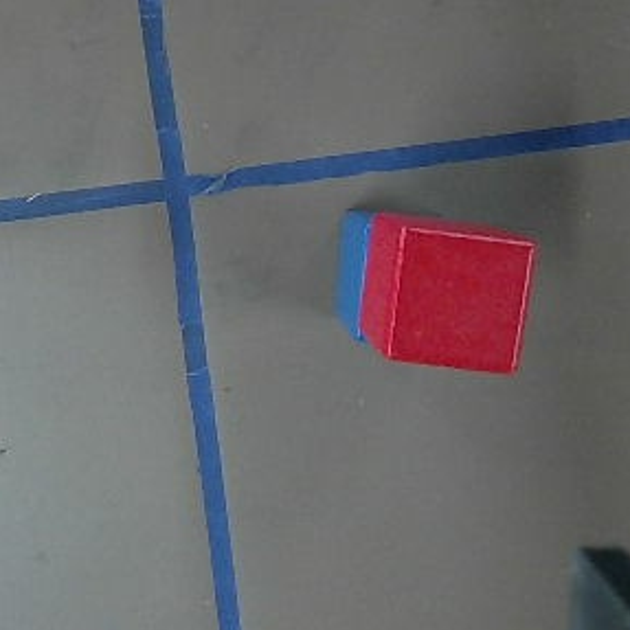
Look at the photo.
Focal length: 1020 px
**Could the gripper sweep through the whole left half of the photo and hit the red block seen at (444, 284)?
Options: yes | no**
no

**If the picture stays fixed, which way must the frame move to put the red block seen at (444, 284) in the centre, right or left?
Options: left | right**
right

